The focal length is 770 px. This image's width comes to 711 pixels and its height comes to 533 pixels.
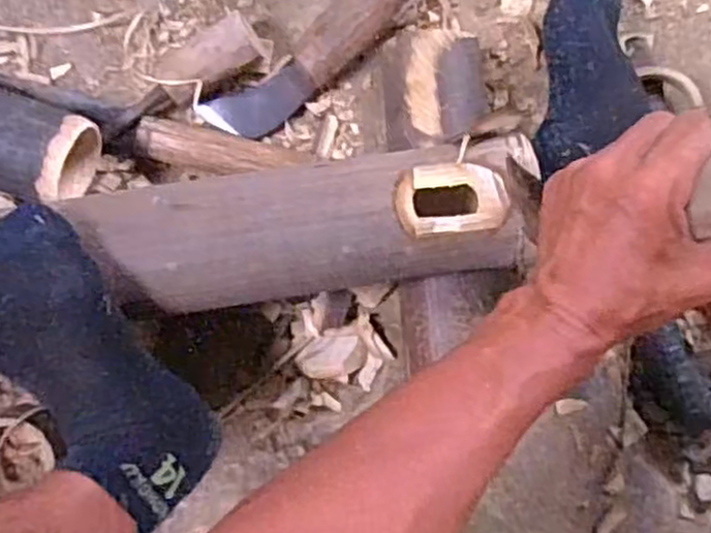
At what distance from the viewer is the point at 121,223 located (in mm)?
508

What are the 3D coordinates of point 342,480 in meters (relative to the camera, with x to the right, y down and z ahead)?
(-0.004, 0.087, 0.329)

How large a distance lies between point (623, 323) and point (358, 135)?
0.994ft

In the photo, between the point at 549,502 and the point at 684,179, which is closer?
the point at 684,179

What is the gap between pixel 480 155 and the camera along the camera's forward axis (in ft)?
1.635

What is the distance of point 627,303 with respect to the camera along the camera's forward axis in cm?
37.6

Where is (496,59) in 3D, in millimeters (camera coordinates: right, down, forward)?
(118, -172, 615)

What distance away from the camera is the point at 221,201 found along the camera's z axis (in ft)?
1.692

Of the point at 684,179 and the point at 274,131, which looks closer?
the point at 684,179

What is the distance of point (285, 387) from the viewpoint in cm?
62.4

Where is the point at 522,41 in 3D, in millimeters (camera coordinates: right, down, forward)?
(140, -187, 615)

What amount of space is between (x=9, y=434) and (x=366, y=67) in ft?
1.259

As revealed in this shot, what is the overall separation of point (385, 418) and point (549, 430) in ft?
0.975

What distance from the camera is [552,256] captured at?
396 millimetres

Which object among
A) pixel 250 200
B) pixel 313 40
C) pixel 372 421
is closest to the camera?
pixel 372 421

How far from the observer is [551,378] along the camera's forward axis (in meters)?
0.371

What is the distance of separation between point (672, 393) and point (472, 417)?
32.6cm

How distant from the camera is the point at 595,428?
60.9 cm

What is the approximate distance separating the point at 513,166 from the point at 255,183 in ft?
0.567

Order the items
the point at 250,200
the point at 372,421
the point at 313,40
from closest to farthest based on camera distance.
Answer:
1. the point at 372,421
2. the point at 250,200
3. the point at 313,40

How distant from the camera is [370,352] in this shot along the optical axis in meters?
0.613

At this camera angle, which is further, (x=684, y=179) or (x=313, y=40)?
(x=313, y=40)

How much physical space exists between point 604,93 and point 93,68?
39.5 cm
